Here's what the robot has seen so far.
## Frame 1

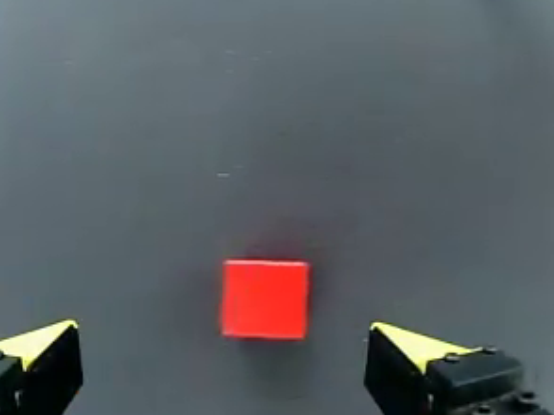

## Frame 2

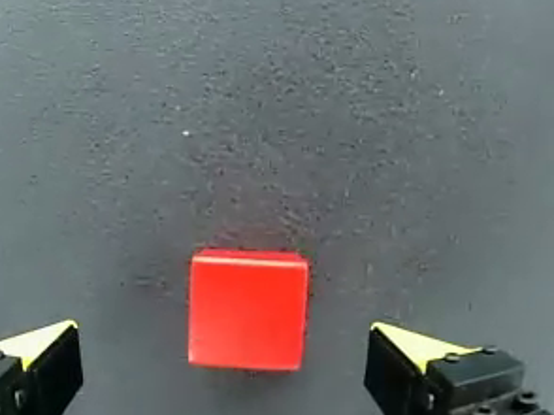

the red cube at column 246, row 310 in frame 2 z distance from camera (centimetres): 10.3
